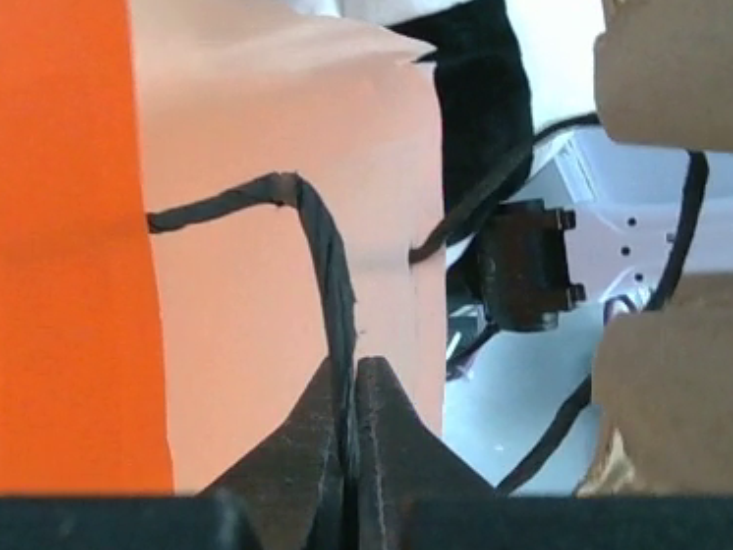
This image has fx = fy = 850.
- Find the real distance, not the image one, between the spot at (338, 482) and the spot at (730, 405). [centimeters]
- ~9.4 cm
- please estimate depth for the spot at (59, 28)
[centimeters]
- ~19.2 cm
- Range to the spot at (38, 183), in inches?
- ~7.9 in
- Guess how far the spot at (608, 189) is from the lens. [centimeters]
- ~85.3 cm
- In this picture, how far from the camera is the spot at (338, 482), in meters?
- ~0.092 m
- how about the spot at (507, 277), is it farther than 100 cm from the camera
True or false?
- false
